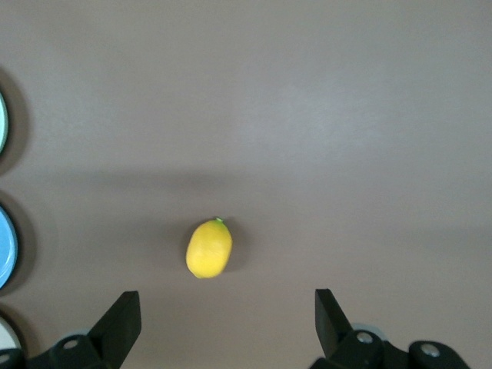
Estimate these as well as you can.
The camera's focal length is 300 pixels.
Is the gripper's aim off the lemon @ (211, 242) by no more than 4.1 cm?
No.
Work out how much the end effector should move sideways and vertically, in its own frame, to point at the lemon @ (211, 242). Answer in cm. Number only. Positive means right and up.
[-3.9, -5.0]
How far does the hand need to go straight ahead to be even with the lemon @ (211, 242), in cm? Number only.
25.2
